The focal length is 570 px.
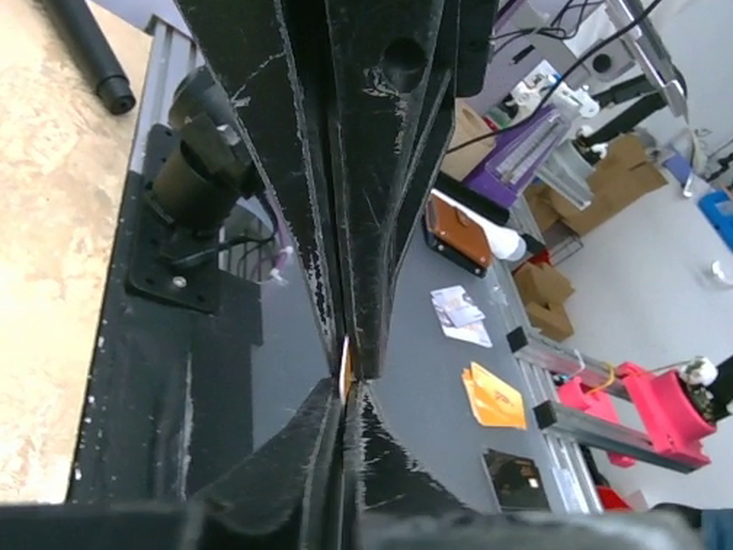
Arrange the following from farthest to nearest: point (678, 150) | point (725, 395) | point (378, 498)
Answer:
1. point (678, 150)
2. point (725, 395)
3. point (378, 498)

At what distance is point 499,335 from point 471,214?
0.20 metres

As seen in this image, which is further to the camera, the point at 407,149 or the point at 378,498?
the point at 407,149

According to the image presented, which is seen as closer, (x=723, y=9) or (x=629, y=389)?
(x=629, y=389)

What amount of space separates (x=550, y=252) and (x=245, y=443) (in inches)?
114.47

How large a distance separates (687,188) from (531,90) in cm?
176.3

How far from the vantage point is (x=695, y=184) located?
2673 millimetres

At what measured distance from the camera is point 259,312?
47.5 centimetres

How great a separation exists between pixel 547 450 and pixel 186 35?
64.6 cm

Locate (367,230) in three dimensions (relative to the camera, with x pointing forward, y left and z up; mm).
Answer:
(121, 0, 9)

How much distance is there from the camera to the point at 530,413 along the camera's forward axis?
2.217 feet

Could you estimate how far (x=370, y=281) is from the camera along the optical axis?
0.420ft

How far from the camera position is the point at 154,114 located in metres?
0.55

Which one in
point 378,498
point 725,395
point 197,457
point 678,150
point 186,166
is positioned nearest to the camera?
point 378,498

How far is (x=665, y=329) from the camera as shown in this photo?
2475 mm

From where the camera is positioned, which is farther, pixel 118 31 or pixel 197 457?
pixel 118 31

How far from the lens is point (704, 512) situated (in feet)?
3.13

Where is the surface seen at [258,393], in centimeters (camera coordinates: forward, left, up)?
(42.0, 8.1, -8.8)

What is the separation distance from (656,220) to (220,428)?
281.6cm

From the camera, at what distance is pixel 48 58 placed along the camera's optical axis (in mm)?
502

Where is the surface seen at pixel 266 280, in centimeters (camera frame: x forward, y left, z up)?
(50.4, 8.8, -0.5)

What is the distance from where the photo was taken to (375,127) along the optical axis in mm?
108

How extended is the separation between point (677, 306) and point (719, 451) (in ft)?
2.16
